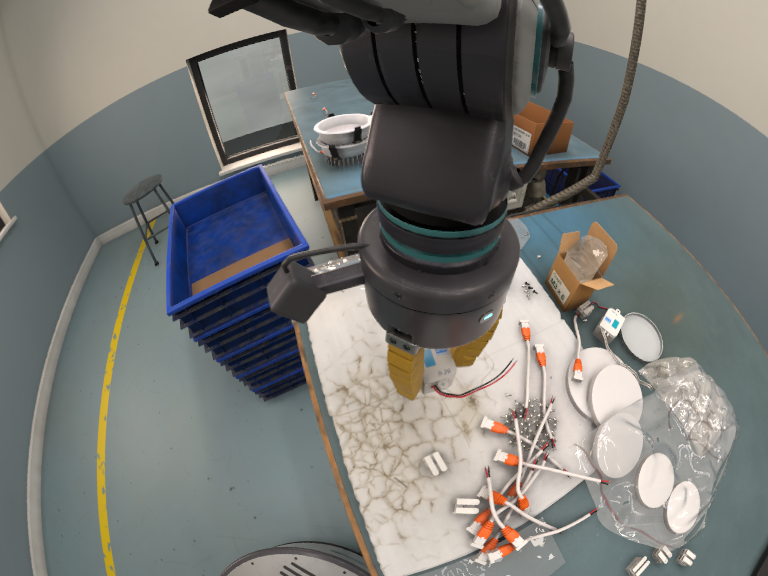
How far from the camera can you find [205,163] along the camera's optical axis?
201.6cm

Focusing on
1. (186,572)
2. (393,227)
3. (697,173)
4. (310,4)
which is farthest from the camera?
(697,173)

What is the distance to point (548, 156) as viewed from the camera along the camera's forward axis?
28.15 inches

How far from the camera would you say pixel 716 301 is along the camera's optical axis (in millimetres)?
362

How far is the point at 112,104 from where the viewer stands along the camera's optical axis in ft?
4.32

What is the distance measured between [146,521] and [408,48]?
1555mm

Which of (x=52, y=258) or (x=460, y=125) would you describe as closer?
(x=460, y=125)

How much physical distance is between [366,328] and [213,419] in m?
1.06

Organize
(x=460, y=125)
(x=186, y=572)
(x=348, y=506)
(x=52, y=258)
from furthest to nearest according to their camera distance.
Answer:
(x=52, y=258) > (x=186, y=572) > (x=348, y=506) > (x=460, y=125)

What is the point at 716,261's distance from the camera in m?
1.05

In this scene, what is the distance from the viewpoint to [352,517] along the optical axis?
25.0 cm

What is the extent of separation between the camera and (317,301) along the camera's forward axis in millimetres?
161

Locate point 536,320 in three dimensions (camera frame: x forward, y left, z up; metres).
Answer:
(0.380, -0.208, -0.044)

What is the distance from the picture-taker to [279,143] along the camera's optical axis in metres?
2.23

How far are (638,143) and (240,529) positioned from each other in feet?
9.60

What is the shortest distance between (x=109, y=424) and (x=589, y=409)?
6.018ft

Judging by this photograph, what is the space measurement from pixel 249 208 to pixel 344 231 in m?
0.61

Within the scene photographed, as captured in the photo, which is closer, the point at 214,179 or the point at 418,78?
the point at 418,78

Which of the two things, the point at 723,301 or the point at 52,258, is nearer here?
the point at 723,301

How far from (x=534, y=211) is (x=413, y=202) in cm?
55.6

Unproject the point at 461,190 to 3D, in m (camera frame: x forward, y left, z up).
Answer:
(0.101, -0.027, 0.034)

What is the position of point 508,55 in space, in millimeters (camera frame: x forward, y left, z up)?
(62, -34, 64)

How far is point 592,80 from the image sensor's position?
4.902 feet
